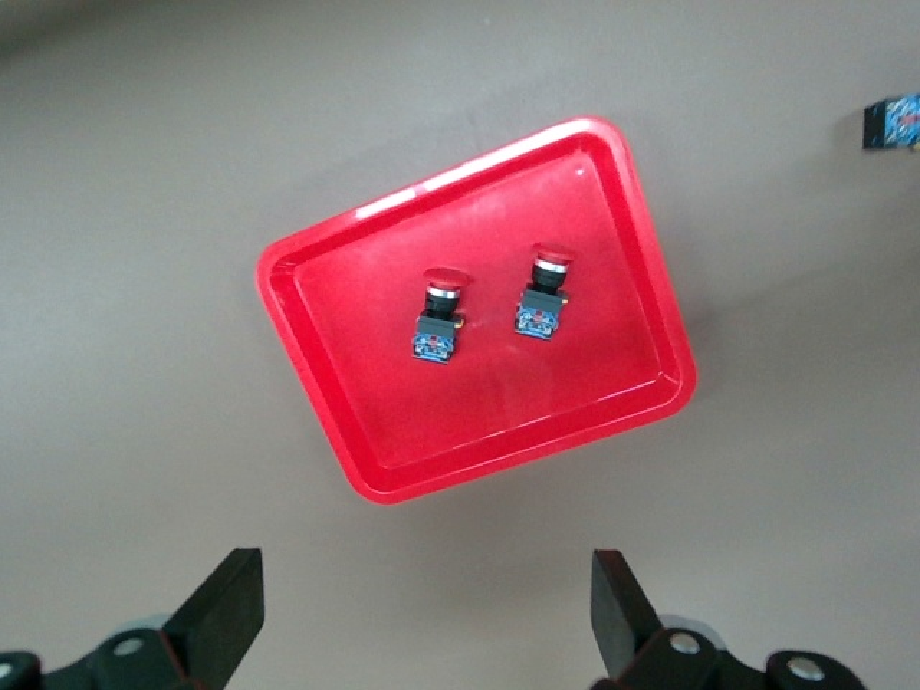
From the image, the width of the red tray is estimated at 0.33 meters.
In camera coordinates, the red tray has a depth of 0.50 meters.
